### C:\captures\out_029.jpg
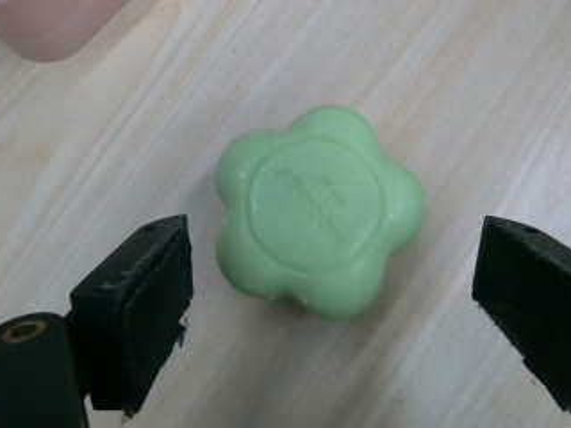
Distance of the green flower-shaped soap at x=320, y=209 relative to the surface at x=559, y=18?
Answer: 132 mm
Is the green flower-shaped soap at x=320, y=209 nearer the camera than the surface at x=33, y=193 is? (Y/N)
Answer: Y
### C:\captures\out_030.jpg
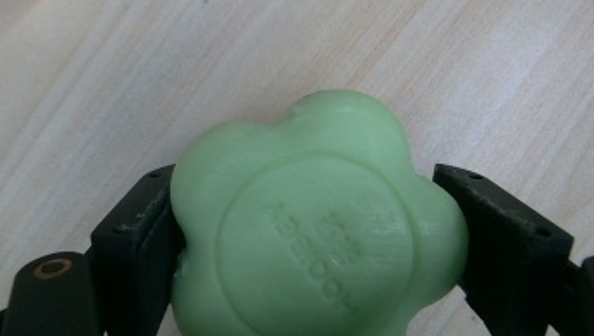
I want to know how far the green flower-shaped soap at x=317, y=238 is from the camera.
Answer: 70 mm
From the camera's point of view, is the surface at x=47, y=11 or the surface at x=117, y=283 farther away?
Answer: the surface at x=47, y=11
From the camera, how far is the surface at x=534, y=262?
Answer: 69 mm
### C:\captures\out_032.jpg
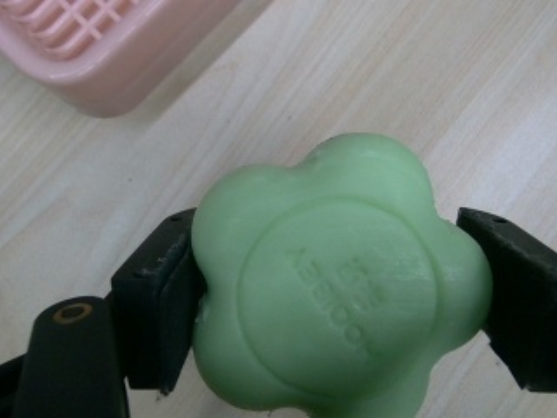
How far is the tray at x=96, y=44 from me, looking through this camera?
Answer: 130 mm
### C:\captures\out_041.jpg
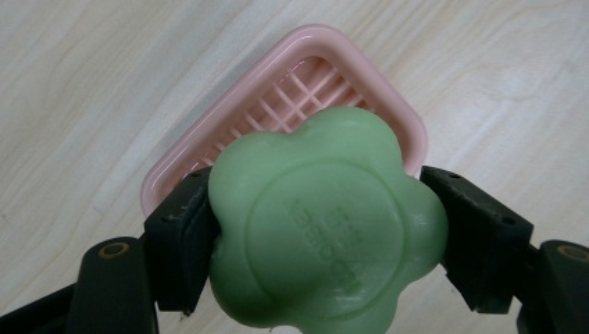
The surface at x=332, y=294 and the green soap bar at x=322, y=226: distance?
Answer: 17 mm
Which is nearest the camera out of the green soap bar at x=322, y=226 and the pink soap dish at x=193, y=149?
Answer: the green soap bar
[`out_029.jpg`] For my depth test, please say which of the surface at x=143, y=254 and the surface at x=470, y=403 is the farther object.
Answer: the surface at x=470, y=403
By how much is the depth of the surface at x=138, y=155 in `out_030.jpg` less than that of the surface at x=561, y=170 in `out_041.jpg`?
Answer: 54 mm
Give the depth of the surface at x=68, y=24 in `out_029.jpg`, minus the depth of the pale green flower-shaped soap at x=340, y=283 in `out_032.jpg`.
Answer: 80 mm
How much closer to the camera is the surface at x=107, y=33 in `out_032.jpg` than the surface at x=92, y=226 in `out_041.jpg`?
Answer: 39 mm
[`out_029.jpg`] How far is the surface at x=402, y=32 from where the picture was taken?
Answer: 152 mm
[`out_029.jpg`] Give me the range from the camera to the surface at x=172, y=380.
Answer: 139 mm
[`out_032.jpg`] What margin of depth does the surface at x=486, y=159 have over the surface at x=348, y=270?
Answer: 87 mm
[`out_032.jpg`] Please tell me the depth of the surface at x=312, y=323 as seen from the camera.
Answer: 70 mm
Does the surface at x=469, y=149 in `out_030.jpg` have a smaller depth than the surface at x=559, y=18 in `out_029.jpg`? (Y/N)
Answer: Y
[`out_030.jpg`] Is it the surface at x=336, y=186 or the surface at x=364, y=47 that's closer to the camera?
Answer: the surface at x=336, y=186
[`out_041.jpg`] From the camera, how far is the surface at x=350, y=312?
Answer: 72 mm
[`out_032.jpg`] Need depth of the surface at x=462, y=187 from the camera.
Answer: 156 mm
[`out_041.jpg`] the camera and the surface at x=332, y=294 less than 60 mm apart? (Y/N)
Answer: N
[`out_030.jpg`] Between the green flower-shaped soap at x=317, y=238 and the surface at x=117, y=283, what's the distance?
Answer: 37 mm
